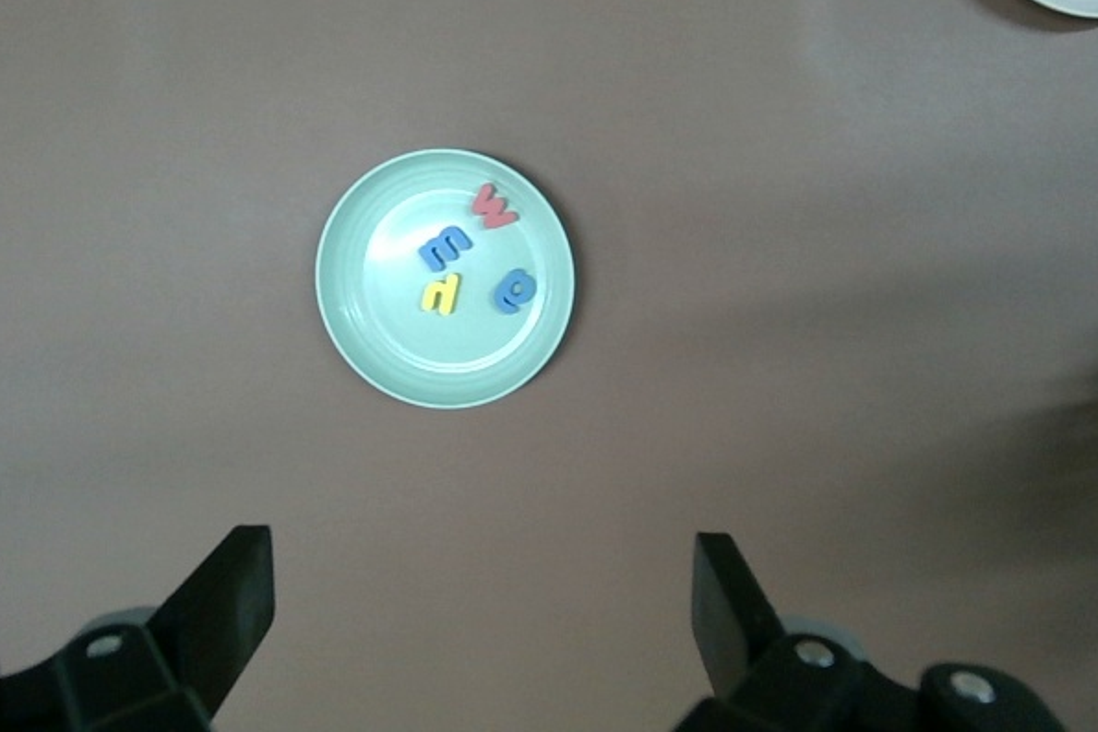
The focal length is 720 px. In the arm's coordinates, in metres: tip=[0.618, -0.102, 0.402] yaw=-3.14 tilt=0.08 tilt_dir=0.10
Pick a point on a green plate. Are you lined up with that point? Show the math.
Green plate: at (423, 242)
Going straight down, the gripper lands at: (558, 330)
Offset right in the picture ≈ -0.107 m
Offset up in the picture ≈ 0.068 m
Picture right, in the arm's axes = (cos(yaw), sin(yaw)) = (cos(-3.14), sin(-3.14)) = (-1.000, -0.002)
Picture up, in the arm's axes = (-sin(yaw), cos(yaw)) = (0.002, -1.000)
Move = offset right * picture right + offset up * picture up = -0.107 * (-1.000, -0.002) + 0.068 * (0.002, -1.000) = (0.107, -0.068) m
New position = tip + move = (0.618, -0.102) + (0.107, -0.068) = (0.725, -0.170) m
Length of the move = sqrt(0.107^2 + (-0.068)^2) = 0.127 m
Lined up (within 0.02 m)? 0.127 >= 0.02, so no
